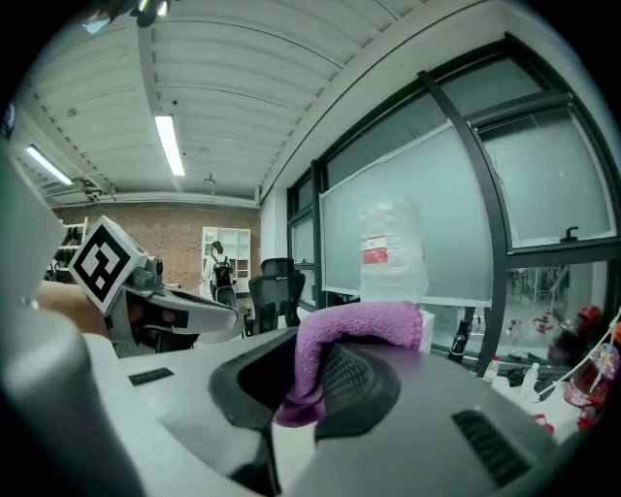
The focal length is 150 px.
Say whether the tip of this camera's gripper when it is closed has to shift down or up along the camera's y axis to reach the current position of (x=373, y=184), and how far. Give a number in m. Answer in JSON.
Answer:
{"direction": "up", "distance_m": 0.686}

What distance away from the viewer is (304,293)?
94.47 inches

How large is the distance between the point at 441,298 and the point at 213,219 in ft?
12.476

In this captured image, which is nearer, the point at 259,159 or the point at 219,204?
the point at 259,159

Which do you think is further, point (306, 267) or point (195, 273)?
point (195, 273)

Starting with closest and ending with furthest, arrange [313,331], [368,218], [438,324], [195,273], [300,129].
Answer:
[313,331]
[368,218]
[438,324]
[300,129]
[195,273]

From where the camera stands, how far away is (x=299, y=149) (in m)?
1.769

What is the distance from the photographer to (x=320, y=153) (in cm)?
184.0

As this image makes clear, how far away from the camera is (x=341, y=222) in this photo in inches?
62.75

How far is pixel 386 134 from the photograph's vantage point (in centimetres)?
109.9

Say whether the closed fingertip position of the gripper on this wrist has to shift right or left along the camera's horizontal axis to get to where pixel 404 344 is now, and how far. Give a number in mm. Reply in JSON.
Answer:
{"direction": "right", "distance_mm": 53}

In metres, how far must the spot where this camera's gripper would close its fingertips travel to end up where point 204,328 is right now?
0.120

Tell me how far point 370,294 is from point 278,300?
0.920 meters

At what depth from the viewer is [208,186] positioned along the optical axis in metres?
2.628

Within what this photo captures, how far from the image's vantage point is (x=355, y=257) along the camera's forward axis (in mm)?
1414

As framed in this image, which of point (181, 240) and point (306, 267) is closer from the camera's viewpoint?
point (306, 267)

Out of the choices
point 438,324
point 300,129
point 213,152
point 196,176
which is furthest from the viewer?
point 196,176

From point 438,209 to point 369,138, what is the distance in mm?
1094

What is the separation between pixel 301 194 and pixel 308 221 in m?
0.690

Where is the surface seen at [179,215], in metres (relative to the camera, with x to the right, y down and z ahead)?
(-2.841, -0.809, 2.491)

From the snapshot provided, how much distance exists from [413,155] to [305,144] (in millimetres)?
1355

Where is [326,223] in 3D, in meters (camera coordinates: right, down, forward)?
(0.200, -0.373, 1.817)

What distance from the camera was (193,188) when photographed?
2.549 metres

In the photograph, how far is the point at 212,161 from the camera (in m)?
1.973

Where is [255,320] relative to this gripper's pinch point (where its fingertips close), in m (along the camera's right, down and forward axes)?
(-0.475, 0.540, 1.073)

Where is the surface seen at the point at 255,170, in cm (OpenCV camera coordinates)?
(-103.3, -156.2, 245.0)

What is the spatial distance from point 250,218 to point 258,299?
260.6 centimetres
